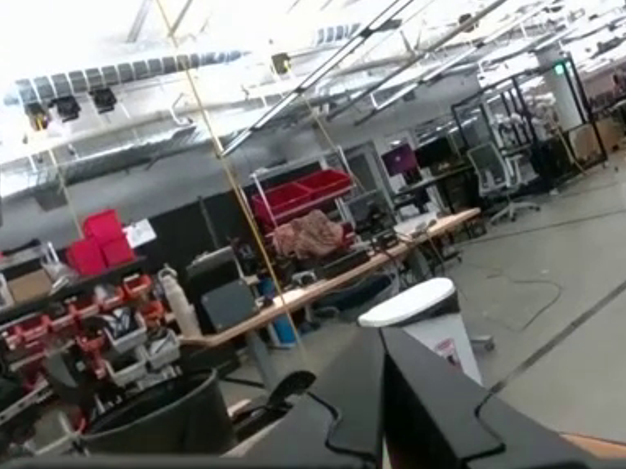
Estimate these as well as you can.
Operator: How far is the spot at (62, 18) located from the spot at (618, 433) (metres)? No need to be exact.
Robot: 4.0 m
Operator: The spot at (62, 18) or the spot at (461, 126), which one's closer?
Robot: the spot at (62, 18)
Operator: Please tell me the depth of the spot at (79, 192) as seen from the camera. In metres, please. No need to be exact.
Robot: 4.7 m
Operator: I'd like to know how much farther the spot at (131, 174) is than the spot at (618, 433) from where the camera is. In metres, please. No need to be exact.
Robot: 3.1 m
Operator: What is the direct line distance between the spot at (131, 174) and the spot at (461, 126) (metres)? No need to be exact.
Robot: 3.3 m
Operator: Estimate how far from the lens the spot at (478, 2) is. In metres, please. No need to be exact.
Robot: 5.2 m
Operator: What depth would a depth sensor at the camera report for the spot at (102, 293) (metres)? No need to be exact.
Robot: 2.3 m
